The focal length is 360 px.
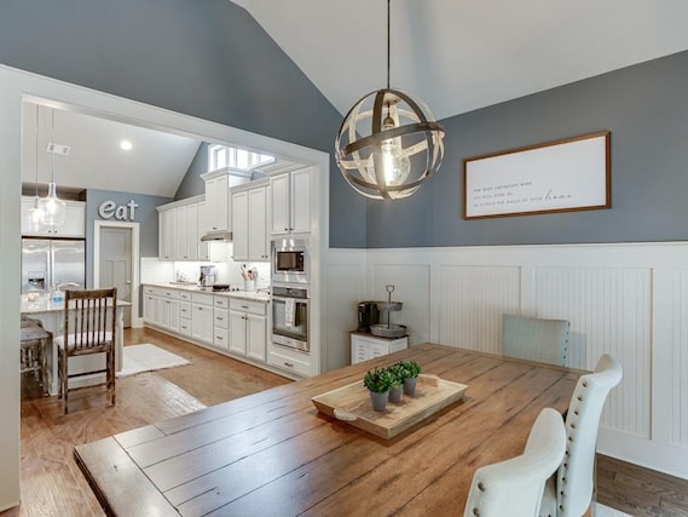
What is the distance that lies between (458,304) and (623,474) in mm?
1621

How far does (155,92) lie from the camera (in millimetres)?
2616

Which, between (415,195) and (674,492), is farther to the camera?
(415,195)

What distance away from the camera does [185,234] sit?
6.89 meters

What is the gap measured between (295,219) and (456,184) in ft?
5.81

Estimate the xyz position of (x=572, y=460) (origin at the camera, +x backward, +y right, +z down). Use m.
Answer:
(-1.29, 0.80, 0.71)

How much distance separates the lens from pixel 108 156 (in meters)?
6.54

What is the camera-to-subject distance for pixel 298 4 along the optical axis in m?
3.06

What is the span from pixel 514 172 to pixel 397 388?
2.40m

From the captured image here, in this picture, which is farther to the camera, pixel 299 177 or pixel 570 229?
pixel 299 177

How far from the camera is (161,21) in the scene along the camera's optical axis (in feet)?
8.74

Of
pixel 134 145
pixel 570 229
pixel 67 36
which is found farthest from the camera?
pixel 134 145

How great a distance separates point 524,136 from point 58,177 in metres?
7.49

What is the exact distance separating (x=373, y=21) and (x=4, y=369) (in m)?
3.46

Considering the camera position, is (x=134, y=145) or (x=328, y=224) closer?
(x=328, y=224)

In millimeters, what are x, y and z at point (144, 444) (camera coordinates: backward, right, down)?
(-1216, -673, 628)

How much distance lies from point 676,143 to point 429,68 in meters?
1.86

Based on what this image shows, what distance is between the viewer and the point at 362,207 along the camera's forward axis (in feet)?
13.9

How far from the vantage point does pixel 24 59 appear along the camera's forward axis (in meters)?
2.08

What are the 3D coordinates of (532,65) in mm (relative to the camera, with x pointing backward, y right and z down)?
(-2819, 1449, -1478)

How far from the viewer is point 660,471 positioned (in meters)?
2.46

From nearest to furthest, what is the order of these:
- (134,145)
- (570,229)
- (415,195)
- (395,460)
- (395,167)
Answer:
(395,460) → (395,167) → (570,229) → (415,195) → (134,145)

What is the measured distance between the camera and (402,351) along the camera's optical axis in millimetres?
2518
